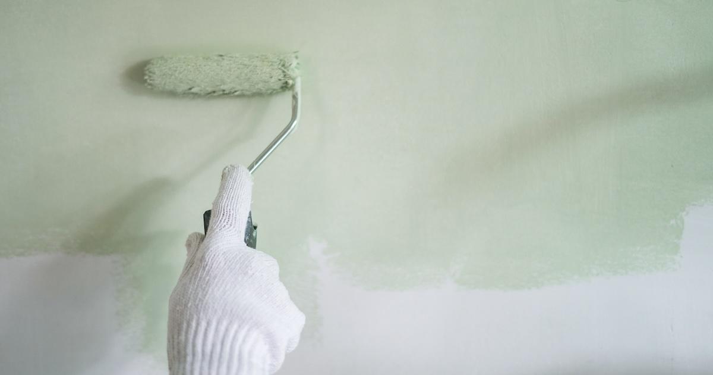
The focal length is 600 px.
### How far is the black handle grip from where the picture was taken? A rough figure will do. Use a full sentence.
The photo places the black handle grip at a depth of 545 millimetres.

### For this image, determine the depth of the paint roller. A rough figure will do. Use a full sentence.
The paint roller sits 574 millimetres from the camera.

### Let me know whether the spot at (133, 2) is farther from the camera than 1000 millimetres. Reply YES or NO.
NO

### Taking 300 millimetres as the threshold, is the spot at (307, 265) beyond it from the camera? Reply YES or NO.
YES

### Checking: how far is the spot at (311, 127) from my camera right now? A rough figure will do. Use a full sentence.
The z-distance from the camera to the spot at (311, 127) is 604 millimetres.

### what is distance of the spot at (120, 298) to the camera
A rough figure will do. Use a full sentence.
Relative to the camera, the spot at (120, 298) sits at a depth of 615 millimetres.

